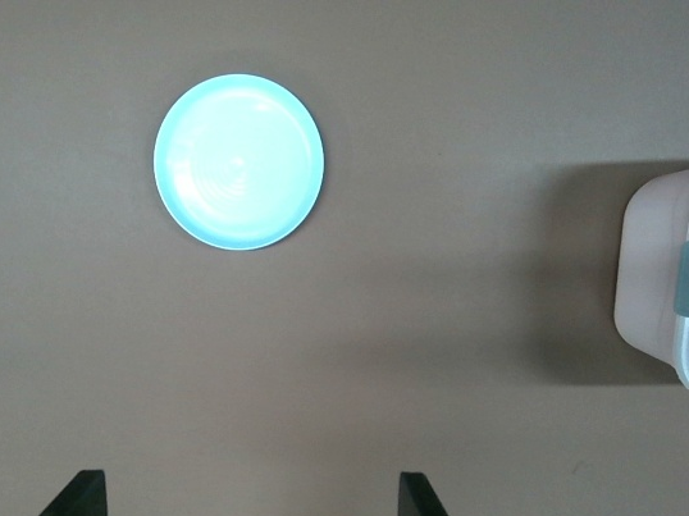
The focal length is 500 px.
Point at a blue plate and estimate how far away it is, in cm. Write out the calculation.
Position in the image: (237, 150)
Endpoints: (238, 74), (238, 249)
Apparent size = 249 − 74 = 175 px
Real size ≈ 18.4 cm
Depth = focal length × real size ÷ apparent size = 500 × 18.4 ÷ 175 = 52.6 cm
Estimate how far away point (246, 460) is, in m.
0.625
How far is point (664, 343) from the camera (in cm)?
47.4
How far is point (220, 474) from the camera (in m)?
0.629
